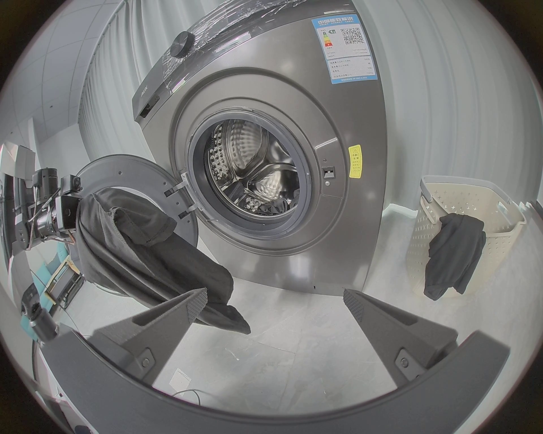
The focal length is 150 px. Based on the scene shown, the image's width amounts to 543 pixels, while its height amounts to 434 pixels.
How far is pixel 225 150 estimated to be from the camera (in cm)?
60.6

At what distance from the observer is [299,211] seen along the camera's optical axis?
0.31 metres

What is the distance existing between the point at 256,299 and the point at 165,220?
0.50 meters

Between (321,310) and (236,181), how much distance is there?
653 millimetres

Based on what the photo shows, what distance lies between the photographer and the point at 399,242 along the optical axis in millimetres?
545

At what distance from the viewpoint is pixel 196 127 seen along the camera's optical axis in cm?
27.9

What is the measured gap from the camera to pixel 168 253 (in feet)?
0.69

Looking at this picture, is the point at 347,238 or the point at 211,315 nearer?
the point at 211,315

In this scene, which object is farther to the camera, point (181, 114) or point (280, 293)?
point (280, 293)

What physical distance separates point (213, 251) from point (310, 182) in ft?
1.64

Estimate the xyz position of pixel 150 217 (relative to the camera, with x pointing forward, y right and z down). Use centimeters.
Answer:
(19.0, -18.8, 0.0)

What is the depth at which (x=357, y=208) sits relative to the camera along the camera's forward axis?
0.25 meters

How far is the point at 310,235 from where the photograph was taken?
35.0 cm

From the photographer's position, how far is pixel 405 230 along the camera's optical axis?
1.900ft

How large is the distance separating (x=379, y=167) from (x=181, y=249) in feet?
1.18

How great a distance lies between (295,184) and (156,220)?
1.722ft

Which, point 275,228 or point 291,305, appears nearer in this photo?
point 275,228

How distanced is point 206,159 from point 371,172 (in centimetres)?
41.6

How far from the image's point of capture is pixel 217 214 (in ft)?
1.41

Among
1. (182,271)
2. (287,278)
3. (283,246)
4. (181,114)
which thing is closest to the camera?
(182,271)

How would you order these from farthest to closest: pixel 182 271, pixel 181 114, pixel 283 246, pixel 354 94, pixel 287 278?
1. pixel 287 278
2. pixel 283 246
3. pixel 181 114
4. pixel 182 271
5. pixel 354 94

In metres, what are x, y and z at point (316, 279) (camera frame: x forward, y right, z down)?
(0.437, 0.143, 0.198)

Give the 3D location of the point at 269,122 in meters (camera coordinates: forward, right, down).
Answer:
(0.222, -0.004, -0.160)
